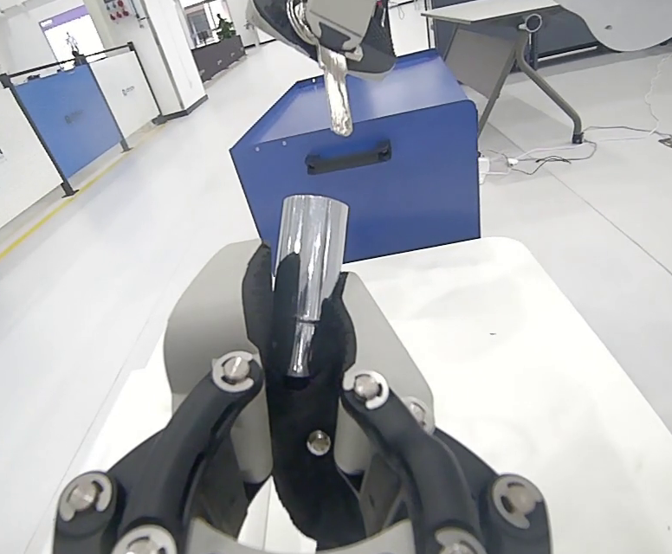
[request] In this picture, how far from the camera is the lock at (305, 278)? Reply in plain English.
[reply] The camera is separated from the lock at (305, 278) by 11.8 cm.
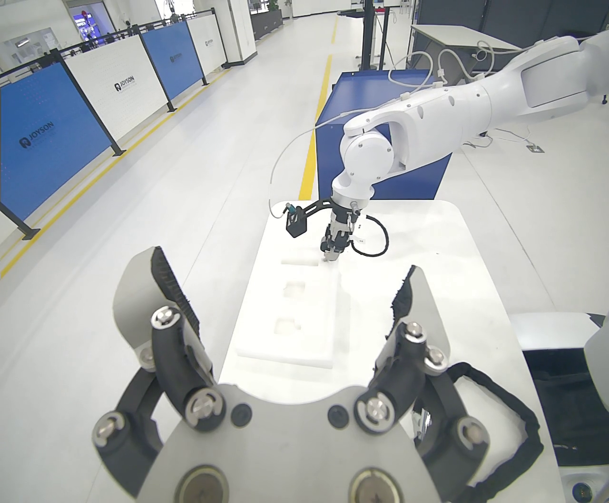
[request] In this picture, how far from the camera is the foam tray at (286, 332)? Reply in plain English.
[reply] The camera is separated from the foam tray at (286, 332) by 47.7 cm.
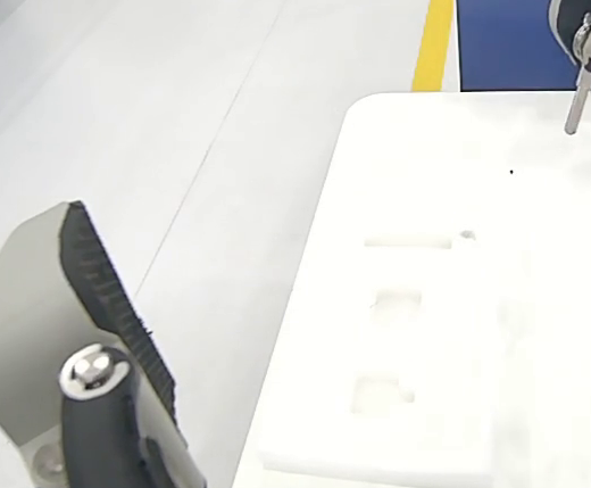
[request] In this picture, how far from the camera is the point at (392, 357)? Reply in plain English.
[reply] The camera is separated from the point at (392, 357) by 50.3 cm.
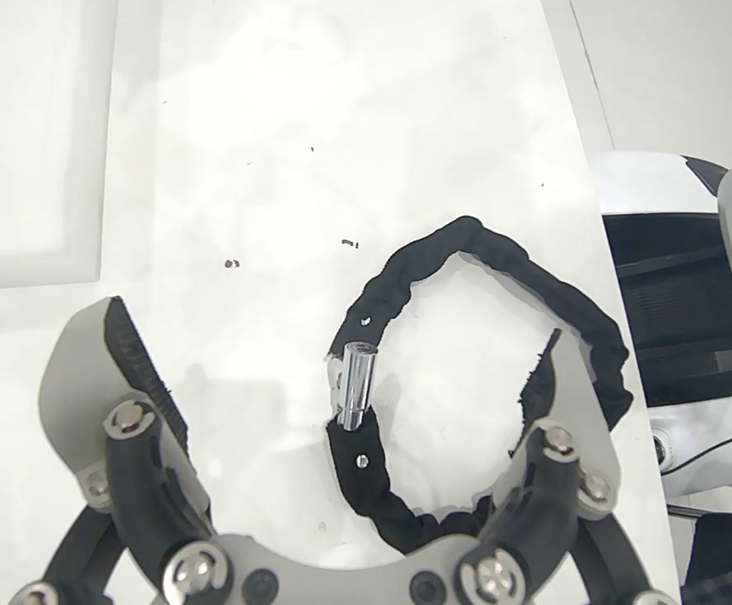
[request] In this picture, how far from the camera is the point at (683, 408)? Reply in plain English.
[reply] The camera is separated from the point at (683, 408) by 58.0 cm.
